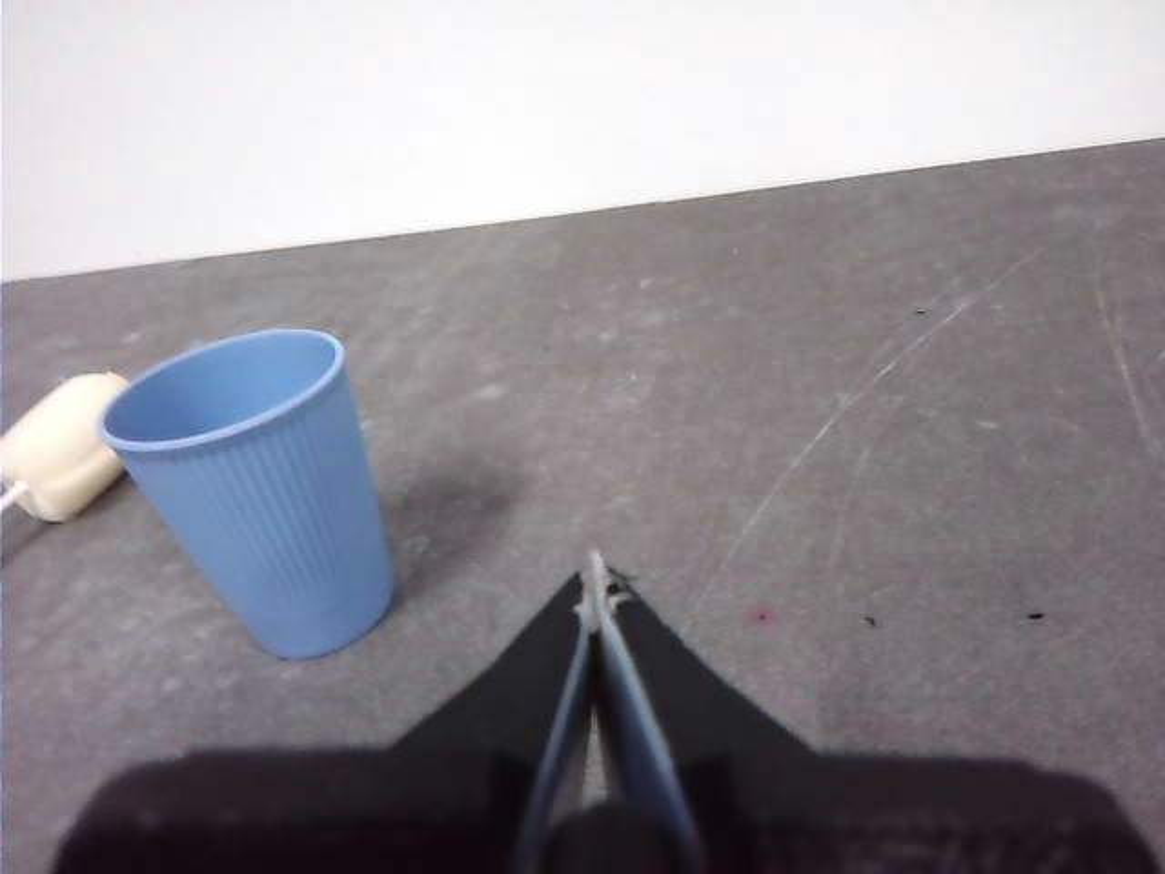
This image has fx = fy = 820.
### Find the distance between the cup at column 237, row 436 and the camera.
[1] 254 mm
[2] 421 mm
[1]

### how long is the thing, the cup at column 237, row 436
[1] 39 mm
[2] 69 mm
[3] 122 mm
[3]

